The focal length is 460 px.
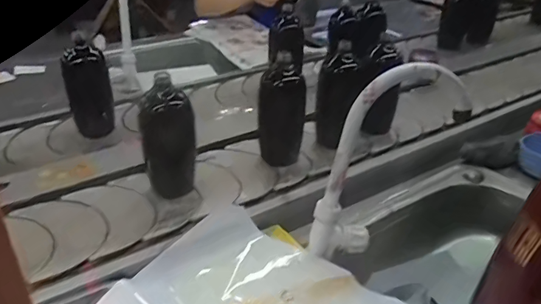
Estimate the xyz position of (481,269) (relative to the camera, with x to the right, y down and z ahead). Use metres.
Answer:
(0.347, 0.194, 0.759)

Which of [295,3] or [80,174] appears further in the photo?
[295,3]

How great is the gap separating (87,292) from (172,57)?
965 millimetres

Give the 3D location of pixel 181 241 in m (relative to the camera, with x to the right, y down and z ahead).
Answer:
(-0.126, 0.126, 0.655)

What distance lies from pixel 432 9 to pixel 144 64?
39.66 inches

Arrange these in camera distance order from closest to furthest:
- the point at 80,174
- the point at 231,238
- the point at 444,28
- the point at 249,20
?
the point at 231,238
the point at 80,174
the point at 444,28
the point at 249,20

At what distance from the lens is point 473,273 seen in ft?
2.490

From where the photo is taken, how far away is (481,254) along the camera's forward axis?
781 millimetres

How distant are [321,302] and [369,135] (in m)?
0.454

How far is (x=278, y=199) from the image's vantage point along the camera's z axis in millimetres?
745

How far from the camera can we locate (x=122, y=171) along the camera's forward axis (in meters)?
0.808

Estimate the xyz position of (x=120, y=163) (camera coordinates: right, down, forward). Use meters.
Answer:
(-0.267, 0.020, 0.818)

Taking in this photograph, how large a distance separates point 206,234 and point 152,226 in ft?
0.305

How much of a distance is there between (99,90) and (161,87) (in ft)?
0.868

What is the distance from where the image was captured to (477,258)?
2.551 ft

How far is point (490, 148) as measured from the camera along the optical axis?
889 mm

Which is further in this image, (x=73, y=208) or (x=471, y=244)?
(x=471, y=244)

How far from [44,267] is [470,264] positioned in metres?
0.656

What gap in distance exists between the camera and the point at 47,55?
1278mm

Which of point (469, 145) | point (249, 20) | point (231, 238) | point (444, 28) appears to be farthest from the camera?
point (249, 20)

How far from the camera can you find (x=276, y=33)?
107.4cm

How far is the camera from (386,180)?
96.9 cm
